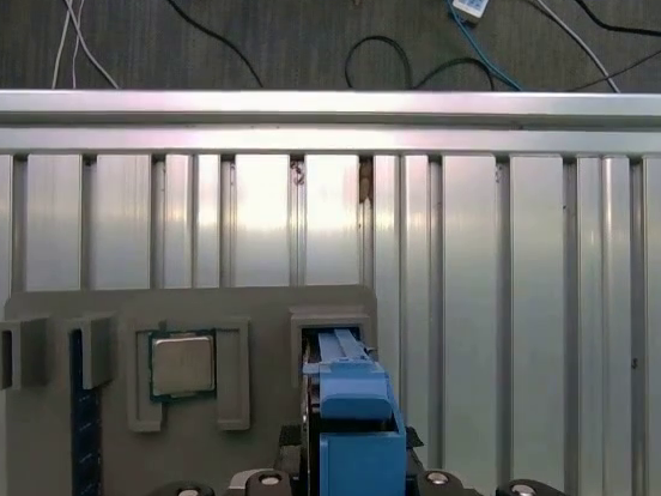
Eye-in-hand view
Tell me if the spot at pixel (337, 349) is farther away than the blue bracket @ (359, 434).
yes
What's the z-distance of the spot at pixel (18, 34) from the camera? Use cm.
approx. 112.0 centimeters
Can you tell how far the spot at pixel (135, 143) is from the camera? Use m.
approx. 0.274 meters
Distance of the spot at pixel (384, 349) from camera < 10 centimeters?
no
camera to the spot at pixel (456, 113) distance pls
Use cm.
approx. 28.2 centimeters
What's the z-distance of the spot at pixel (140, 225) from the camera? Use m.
approx. 0.271 meters
